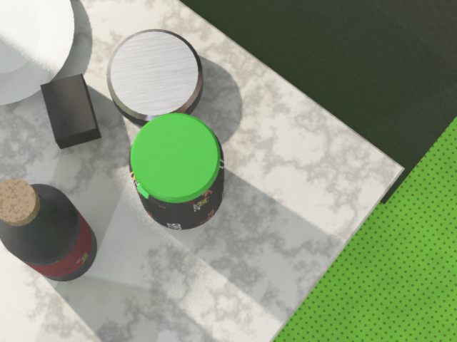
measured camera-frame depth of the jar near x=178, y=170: 83.2cm.
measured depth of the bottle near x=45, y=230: 78.3cm.
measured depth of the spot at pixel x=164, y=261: 95.4cm.
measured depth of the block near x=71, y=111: 94.7cm.
